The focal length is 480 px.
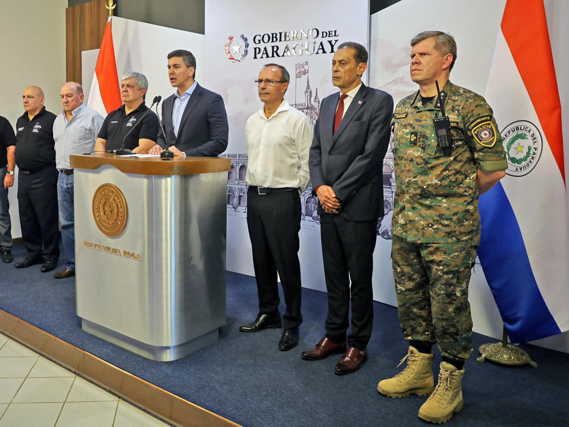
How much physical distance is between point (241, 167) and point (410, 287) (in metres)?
2.43

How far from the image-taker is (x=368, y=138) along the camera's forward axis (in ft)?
7.95

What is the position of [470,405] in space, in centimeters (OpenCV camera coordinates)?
(82, 85, 218)

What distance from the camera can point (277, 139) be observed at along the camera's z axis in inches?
107

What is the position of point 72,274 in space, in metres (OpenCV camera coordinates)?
(-1.82, 0.52, 4.07)

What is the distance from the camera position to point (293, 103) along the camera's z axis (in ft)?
12.8

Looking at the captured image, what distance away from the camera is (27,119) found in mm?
4378

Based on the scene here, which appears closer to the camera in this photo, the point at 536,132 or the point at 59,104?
the point at 536,132

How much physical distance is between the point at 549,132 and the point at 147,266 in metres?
2.13

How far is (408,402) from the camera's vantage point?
217 cm

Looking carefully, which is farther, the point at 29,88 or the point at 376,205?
the point at 29,88

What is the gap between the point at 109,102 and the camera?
4877 millimetres

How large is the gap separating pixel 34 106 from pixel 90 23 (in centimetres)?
176

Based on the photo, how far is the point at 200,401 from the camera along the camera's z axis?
83.9 inches

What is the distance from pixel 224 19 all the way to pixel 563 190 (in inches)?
119

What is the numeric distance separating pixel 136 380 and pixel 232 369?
475 mm

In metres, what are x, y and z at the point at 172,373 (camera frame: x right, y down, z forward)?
(-0.56, 0.80, 2.41)

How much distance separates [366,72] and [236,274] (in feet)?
6.74

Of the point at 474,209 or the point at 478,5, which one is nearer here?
the point at 474,209

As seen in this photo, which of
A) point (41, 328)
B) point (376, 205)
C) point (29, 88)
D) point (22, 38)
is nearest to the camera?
point (376, 205)

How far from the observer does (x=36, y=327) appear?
294cm

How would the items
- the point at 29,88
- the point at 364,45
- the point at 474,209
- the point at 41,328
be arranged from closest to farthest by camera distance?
the point at 474,209
the point at 41,328
the point at 364,45
the point at 29,88

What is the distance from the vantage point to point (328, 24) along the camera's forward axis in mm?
3642
